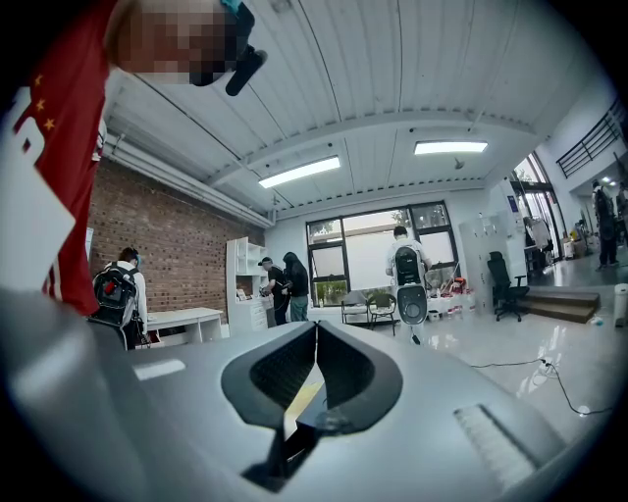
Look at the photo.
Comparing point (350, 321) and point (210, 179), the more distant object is point (350, 321).
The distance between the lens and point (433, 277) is 2.74 m.
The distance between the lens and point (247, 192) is 2.76 m.
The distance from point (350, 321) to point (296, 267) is 1.74 m.
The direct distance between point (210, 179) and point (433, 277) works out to 4.82 m.
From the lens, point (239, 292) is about 2.70 m away.
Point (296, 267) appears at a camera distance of 2.21 m.
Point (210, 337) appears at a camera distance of 1.69 m.
